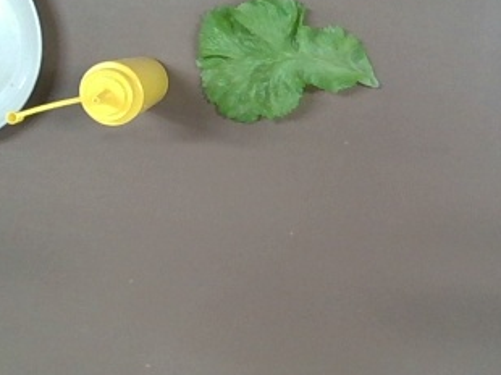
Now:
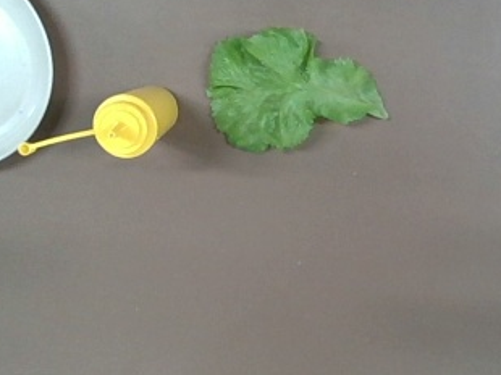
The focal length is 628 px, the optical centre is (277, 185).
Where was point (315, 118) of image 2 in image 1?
[305, 87]
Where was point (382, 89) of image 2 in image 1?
[372, 57]
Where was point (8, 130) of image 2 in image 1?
[0, 102]
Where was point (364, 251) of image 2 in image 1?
[356, 221]
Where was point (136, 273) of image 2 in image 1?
[129, 245]
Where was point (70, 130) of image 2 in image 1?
[57, 98]
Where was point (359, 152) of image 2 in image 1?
[350, 121]
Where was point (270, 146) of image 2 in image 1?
[261, 116]
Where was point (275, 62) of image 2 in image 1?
[264, 30]
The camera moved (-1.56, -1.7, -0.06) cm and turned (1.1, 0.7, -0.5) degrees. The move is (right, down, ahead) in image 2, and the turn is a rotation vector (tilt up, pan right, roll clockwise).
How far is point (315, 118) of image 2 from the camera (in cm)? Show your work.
Match in image 1: (305, 87)
Lens distortion: small
Corrected for the turn = (305, 87) rotated by (-1.1, -0.7, 0.5) degrees = (298, 100)
Parallax in y = 100 − 118 = -18 px
Pixels from centre = 100 − 185 = -85 px
Depth = (focal length × move down − pixels from centre × move ahead) ÷ parallax = (628 × (-1.7) − (-85) × (-0.06)) ÷ (-18) = (-1067.6 − 5.1) ÷ (-18) = -1072.7 ÷ (-18) = 59.6 cm
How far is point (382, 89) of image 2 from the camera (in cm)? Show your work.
Match in image 1: (372, 57)
Lens distortion: small
Corrected for the turn = (372, 57) rotated by (-1.1, -0.7, 0.5) degrees = (365, 71)
Parallax in y = 71 − 89 = -18 px
Pixels from centre = 71 − 185 = -114 px
Depth = (focal length × move down − pixels from centre × move ahead) ÷ parallax = (628 × (-1.7) − (-114) × (-0.06)) ÷ (-18) = (-1067.6 − 6.84) ÷ (-18) = -1074.44 ÷ (-18) = 59.7 cm
